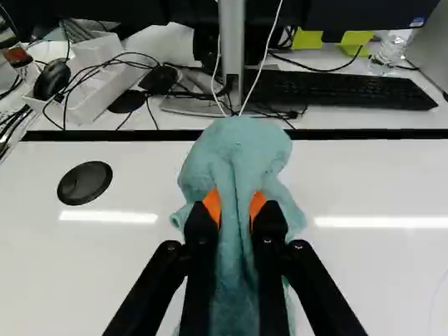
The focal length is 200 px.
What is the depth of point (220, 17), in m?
0.311
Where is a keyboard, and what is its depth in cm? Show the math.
Location: (340, 89)
Endpoints: (255, 86), (425, 93)
Size in pixels = sqrt((425 - 255)**2 + (93 - 86)**2) = 170 px
Actual size ~ 40.4 cm
Distance = focal length * actual size / size in pixels = 200 * 40.4 / 170 = 47.5 cm
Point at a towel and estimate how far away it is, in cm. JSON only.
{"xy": [239, 157], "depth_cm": 14.4}
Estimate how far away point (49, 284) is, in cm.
25.6
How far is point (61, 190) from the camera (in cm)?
33.8
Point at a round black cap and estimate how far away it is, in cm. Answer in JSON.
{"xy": [84, 184], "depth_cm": 34.4}
